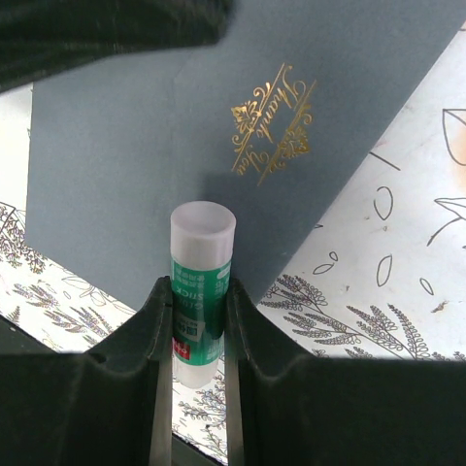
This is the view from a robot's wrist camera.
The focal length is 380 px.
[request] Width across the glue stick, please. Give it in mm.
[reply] 17
